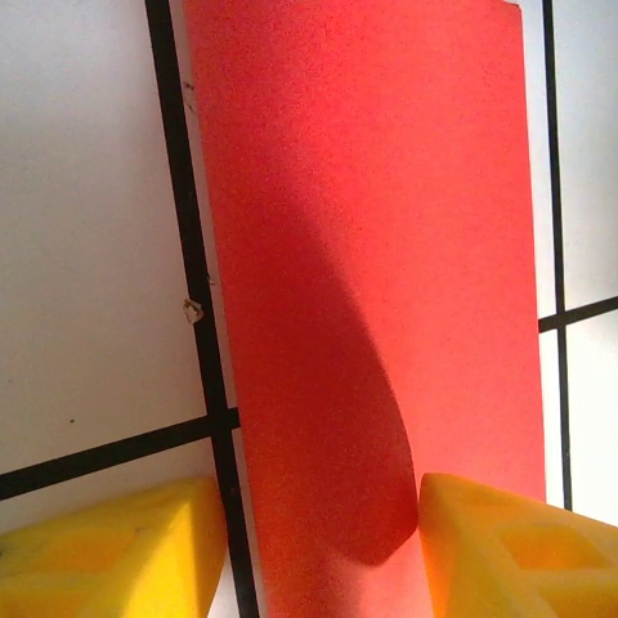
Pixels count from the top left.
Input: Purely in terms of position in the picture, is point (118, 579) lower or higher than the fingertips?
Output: In the picture, point (118, 579) appears lower than the fingertips.
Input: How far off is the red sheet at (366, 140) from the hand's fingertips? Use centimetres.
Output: Measured from the fingertips, the red sheet at (366, 140) is 6.7 centimetres away.
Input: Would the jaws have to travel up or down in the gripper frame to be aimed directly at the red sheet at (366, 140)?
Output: To aim directly at the red sheet at (366, 140), the end effector must shift, in its own frame, up.
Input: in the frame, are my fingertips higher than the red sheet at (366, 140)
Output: No.
